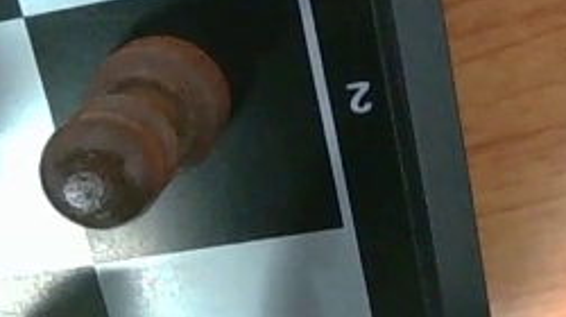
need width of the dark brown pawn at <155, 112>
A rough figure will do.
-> 1 centimetre
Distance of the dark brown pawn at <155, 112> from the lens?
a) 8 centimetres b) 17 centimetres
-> a) 8 centimetres
